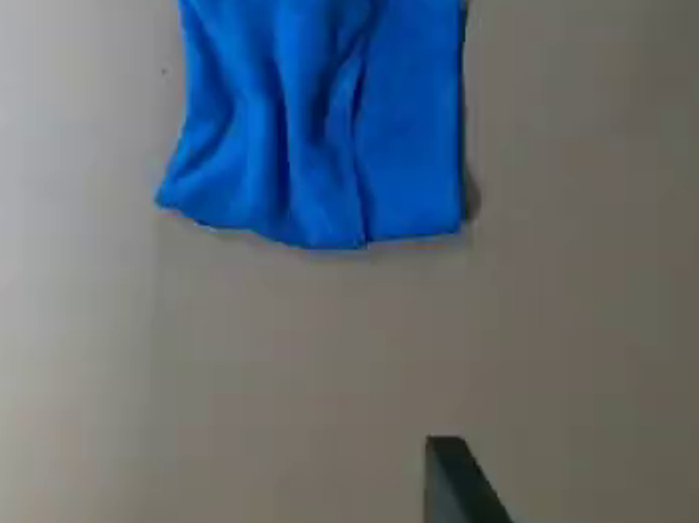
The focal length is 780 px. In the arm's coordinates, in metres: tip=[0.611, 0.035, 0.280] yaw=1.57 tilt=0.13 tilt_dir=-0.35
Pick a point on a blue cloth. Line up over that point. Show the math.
Blue cloth: at (324, 120)
Going straight down, the gripper lands at: (250, 163)
Offset right in the picture ≈ 0.039 m
Offset up in the picture ≈ 0.022 m
Picture right, in the arm's axes = (cos(yaw), sin(yaw)) = (cos(1.57), sin(1.57)) = (0.001, 1.000)
Picture up, in the arm's axes = (-sin(yaw), cos(yaw)) = (-1.000, 0.001)
Move = offset right × picture right + offset up × picture up = 0.039 × (0.001, 1.000) + 0.022 × (-1.000, 0.001) = (-0.022, 0.039) m
Target = tip + move = (0.611, 0.035) + (-0.022, 0.039) = (0.589, 0.074) m
Length of the move = √((-0.022)² + 0.039²) = 0.045 m
Already lined up (within 0.02 m)? 0.045 ≥ 0.02, so no
